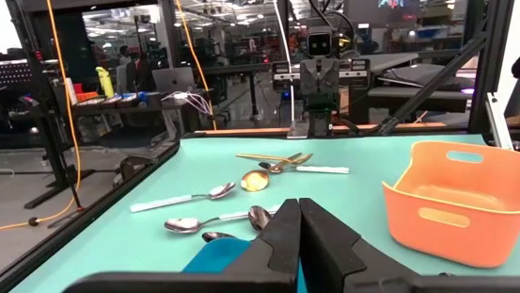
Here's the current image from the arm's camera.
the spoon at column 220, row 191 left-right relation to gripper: left
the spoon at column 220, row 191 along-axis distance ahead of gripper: 37.3 centimeters
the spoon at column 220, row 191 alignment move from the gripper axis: left 9.2 centimeters / down 17.8 centimeters
